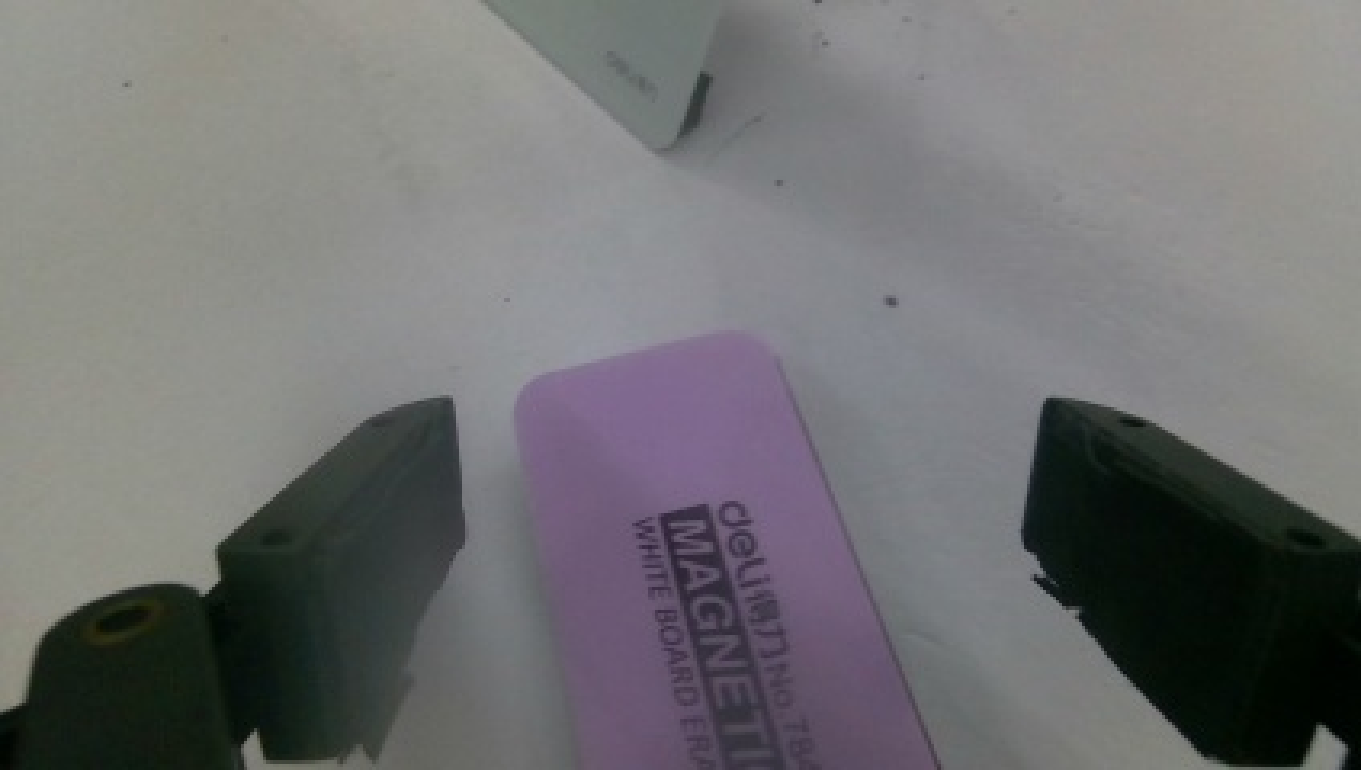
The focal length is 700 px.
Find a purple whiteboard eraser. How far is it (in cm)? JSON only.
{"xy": [730, 665], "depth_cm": 10.6}
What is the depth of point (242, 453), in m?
0.153
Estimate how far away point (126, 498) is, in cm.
14.8
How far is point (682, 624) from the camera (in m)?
0.109
